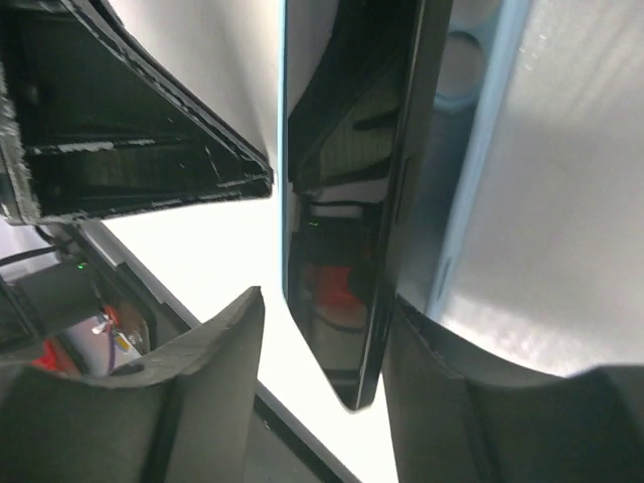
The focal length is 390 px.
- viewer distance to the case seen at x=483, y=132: 113 millimetres.
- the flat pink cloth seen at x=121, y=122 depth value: Flat pink cloth not visible.
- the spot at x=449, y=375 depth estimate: 67 millimetres.
